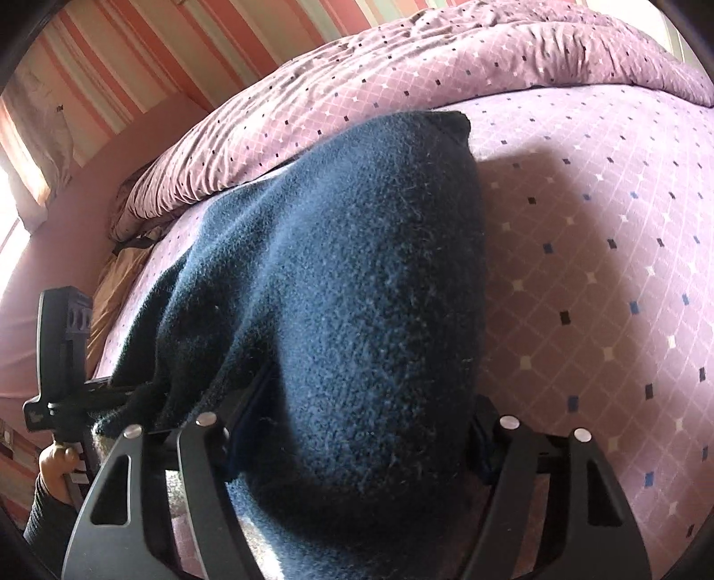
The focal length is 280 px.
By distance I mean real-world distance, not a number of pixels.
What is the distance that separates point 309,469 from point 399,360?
0.047m

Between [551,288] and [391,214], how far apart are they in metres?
0.111

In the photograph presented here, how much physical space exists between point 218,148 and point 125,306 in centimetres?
51.6

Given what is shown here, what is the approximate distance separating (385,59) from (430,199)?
41.6 cm

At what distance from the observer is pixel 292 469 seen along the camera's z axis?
78 millimetres

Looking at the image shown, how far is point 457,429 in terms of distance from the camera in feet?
0.257

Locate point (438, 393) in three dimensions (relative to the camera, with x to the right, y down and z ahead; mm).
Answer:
(26, 32, 81)

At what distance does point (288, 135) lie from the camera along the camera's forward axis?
16.98 inches

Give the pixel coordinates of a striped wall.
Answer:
[134, 58]

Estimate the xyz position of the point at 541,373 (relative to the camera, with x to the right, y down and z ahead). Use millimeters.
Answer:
(97, 42, 116)

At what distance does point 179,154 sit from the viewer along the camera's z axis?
0.567 meters

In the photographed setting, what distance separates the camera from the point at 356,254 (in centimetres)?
10.5

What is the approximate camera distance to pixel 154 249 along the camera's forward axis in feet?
2.310

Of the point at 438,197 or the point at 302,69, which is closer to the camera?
the point at 438,197

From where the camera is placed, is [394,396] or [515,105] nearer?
[394,396]

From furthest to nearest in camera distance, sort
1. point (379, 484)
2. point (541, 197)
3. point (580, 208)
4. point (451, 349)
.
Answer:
point (541, 197) → point (580, 208) → point (451, 349) → point (379, 484)

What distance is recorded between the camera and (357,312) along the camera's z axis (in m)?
0.094

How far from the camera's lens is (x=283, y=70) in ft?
1.502
